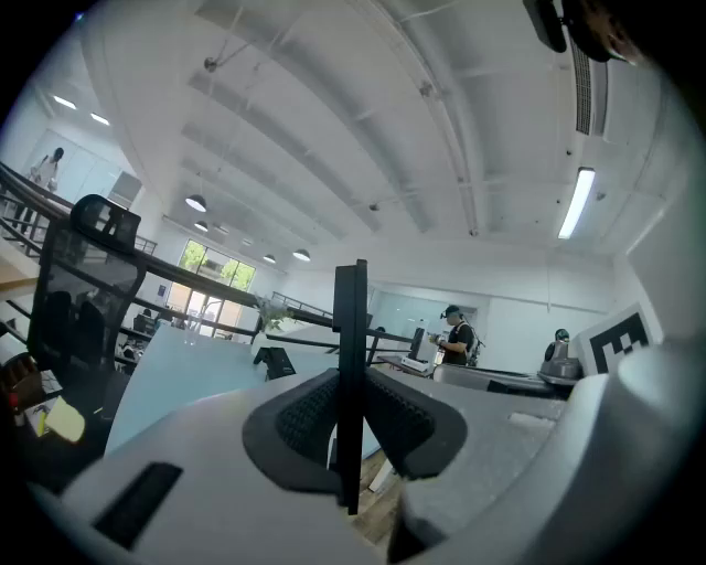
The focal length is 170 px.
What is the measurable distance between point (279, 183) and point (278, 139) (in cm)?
146.0

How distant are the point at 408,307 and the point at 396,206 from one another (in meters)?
3.15

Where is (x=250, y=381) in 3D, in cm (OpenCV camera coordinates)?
(-37.0, 36.1, 49.8)

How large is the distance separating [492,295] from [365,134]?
356.0 centimetres

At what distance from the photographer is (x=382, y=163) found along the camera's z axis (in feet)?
8.10

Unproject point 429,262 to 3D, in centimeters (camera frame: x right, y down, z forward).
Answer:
(175.1, -46.6, 355.8)

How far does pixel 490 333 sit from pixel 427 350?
1669 mm

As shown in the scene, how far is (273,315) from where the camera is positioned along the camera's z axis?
2.629 ft

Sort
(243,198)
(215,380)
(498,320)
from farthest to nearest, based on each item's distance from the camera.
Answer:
(243,198), (498,320), (215,380)

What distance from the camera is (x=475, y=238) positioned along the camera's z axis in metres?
3.05

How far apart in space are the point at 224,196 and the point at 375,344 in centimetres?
605.1

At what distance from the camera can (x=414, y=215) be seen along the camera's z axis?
3.30 m

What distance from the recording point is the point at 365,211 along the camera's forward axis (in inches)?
161.34

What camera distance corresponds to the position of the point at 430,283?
3.40 m

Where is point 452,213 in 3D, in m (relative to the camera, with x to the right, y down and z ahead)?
(2.026, -1.398, 2.921)

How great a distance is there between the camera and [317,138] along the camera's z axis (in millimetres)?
2452

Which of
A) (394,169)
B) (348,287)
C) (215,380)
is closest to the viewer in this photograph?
(348,287)

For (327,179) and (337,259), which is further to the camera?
(337,259)

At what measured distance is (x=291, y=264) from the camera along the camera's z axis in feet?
23.18

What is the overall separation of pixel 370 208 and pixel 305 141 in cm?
189.1

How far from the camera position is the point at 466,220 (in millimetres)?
2715

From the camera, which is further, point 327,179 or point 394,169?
point 327,179

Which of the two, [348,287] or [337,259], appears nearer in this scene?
[348,287]
